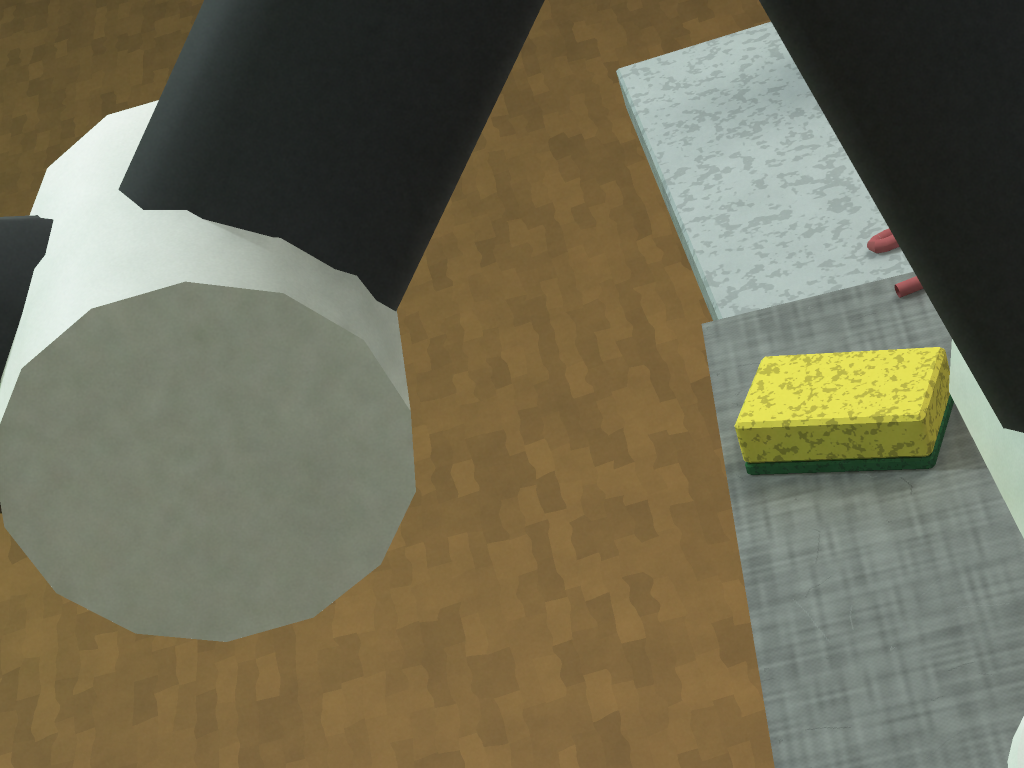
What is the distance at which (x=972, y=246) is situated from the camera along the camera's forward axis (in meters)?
0.707

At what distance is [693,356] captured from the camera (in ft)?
8.644

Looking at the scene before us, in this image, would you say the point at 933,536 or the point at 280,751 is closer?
the point at 933,536

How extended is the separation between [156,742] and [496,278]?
2.596ft

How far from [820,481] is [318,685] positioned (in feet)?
4.234

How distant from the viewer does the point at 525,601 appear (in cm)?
235.2

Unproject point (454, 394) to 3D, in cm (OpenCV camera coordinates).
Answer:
(-6.2, 1.1, 270.2)

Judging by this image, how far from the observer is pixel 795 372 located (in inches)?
44.34

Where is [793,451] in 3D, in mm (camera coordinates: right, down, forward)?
(123, 30, 1102)

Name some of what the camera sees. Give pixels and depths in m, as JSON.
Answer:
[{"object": "sponge", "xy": [846, 412], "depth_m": 1.089}]

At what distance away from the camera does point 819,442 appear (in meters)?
1.095

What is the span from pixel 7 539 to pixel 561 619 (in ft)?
2.316

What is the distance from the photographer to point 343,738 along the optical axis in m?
2.253

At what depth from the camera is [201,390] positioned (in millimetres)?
603

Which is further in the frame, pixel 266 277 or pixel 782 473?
pixel 782 473

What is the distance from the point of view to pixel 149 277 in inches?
23.40

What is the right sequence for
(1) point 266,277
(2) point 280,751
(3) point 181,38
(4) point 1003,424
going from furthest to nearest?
(3) point 181,38 → (2) point 280,751 → (4) point 1003,424 → (1) point 266,277

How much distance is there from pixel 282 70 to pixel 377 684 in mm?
1732
